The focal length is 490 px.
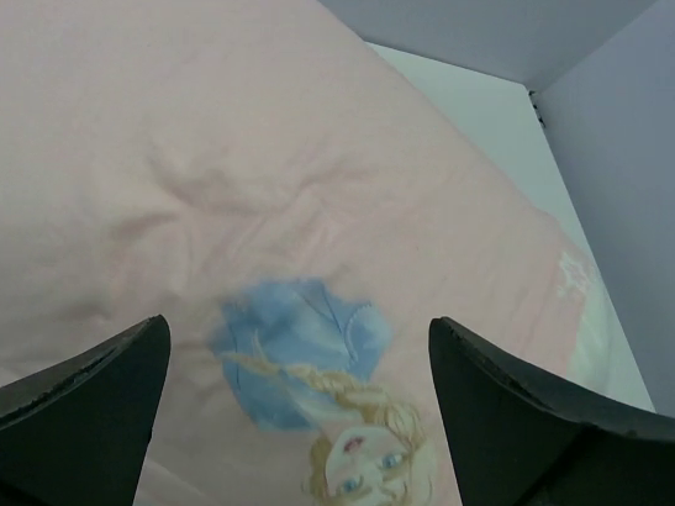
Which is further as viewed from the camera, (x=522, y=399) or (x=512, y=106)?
(x=512, y=106)

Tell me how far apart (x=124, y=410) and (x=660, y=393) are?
0.846m

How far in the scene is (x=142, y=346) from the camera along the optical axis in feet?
0.409

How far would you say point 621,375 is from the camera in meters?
0.697

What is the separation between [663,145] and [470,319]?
61.9cm

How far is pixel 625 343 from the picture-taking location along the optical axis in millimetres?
736

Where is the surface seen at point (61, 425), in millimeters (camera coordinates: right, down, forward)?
(-50, 31, 85)

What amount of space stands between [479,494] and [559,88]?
35.42 inches

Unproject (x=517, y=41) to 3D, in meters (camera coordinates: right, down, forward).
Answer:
(0.267, -0.316, 0.748)

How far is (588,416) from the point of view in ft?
0.247

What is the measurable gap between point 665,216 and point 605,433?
2.654ft

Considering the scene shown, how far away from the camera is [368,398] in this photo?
0.246 meters

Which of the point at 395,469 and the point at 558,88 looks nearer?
the point at 395,469

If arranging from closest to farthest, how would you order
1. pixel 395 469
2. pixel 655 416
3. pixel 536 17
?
pixel 655 416
pixel 395 469
pixel 536 17

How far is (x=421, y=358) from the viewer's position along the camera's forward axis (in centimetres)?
26.5

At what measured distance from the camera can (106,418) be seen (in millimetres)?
103

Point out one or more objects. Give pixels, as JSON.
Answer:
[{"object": "case", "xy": [232, 153]}]

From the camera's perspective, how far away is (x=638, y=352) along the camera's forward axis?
769mm
